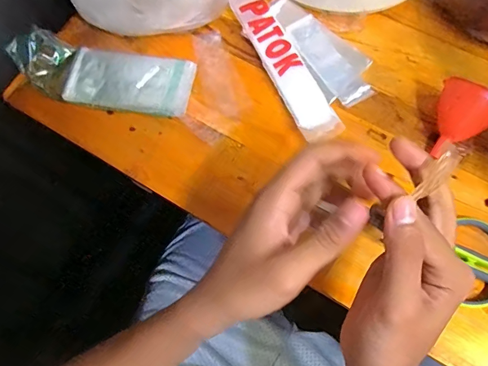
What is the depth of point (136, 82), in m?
0.430
